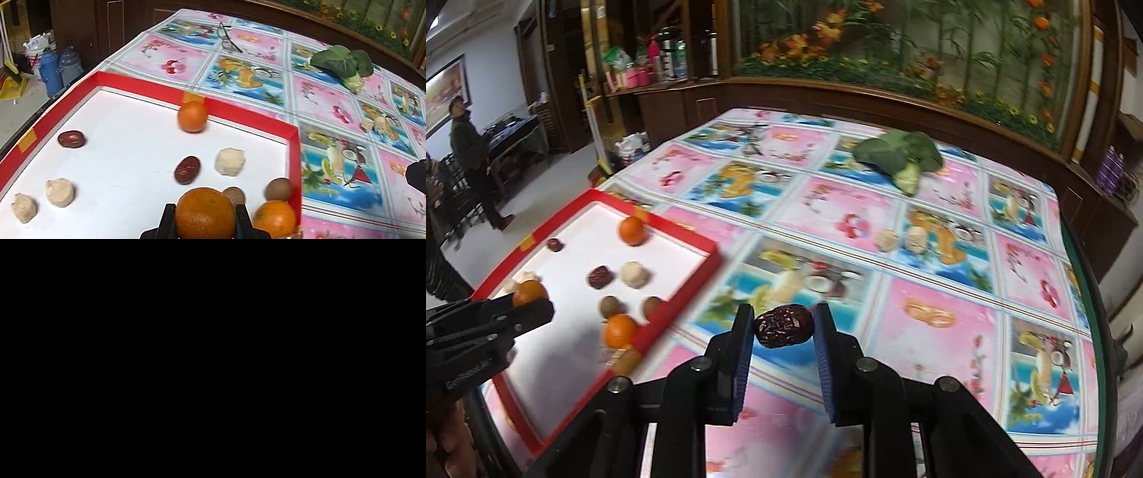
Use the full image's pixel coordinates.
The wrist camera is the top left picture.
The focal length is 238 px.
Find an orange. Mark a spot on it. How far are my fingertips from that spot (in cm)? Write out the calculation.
Where the fingertips would meet: pixel (205, 211), depth ≈ 13.1 cm
Orange: pixel (205, 219), depth ≈ 9.8 cm
Ahead = object depth - fingertip depth = 9.8 - 13.1 = -3.3 cm
Right of the fingertips ≈ 0.0 cm
Down from the fingertips ≈ -0.5 cm
Total distance = √(ahead² + right² + down²) = √((-3.3)² + 0.0² + (-0.5)²) = 3.3 cm
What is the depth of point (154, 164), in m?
0.208
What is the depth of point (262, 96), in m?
0.324
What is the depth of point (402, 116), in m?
0.383
